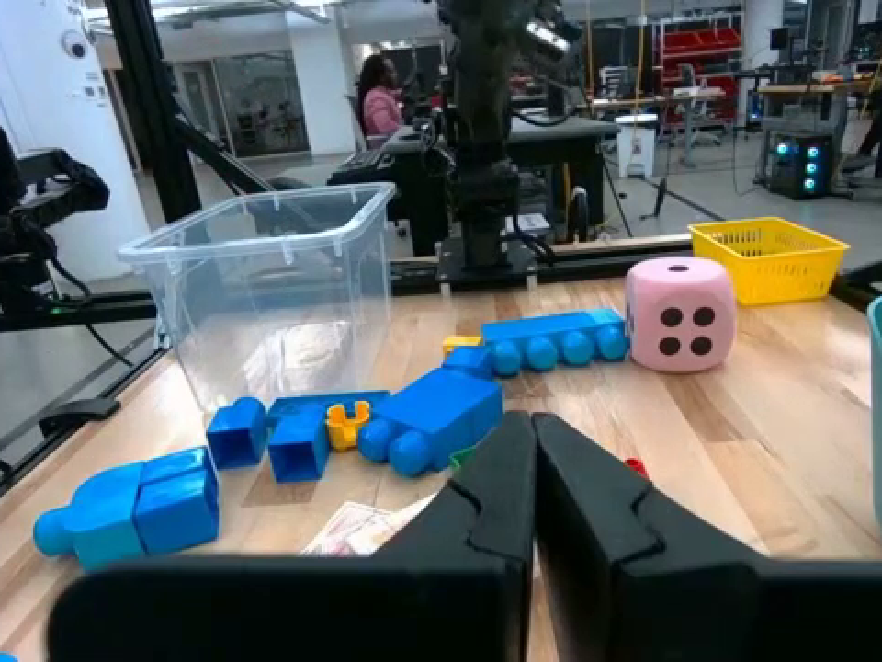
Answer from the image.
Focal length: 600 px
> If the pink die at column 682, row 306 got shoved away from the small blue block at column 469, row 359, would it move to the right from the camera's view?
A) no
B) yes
B) yes
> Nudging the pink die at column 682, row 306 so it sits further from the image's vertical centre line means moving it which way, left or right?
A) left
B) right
B) right
